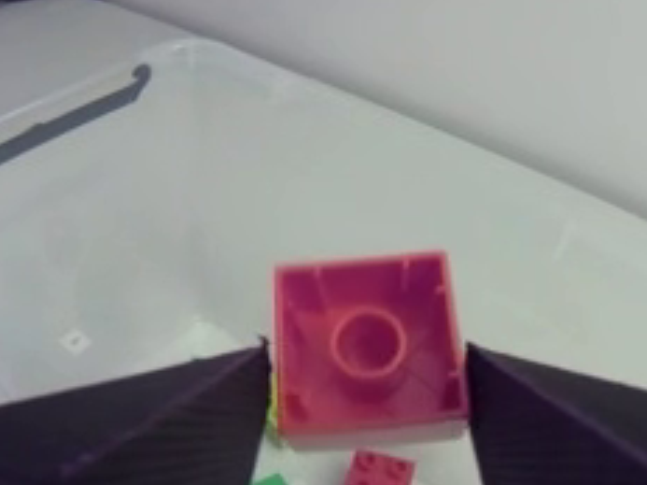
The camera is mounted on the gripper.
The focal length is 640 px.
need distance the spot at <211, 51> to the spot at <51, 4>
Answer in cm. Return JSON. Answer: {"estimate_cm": 63.4}
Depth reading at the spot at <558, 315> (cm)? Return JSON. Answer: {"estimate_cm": 22.5}
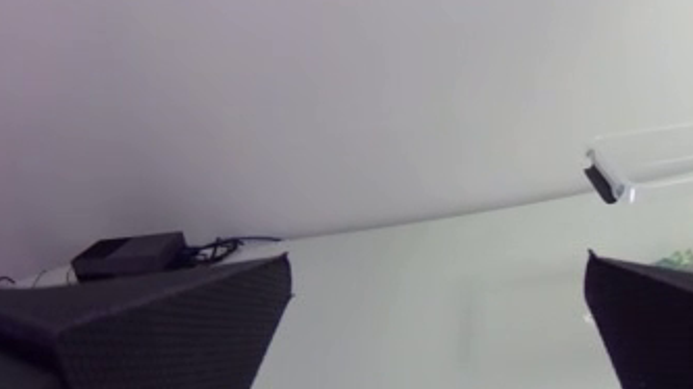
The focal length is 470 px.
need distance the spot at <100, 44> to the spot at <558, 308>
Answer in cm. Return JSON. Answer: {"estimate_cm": 93.3}
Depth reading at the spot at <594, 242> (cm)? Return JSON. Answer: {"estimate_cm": 60.6}
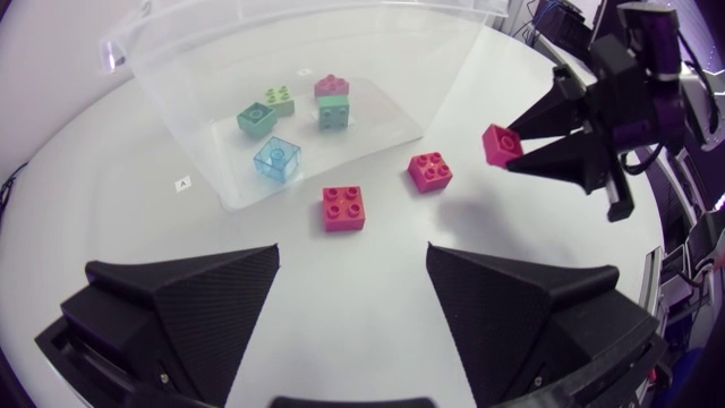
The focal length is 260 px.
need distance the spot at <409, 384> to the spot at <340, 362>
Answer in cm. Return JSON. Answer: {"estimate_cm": 5.4}
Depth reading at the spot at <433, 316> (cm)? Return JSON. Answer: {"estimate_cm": 17.4}
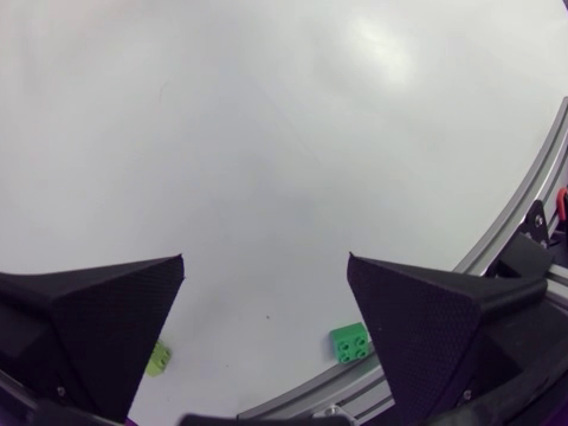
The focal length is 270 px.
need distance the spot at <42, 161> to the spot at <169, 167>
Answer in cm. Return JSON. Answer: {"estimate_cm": 16.3}
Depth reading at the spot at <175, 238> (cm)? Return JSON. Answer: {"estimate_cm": 22.0}
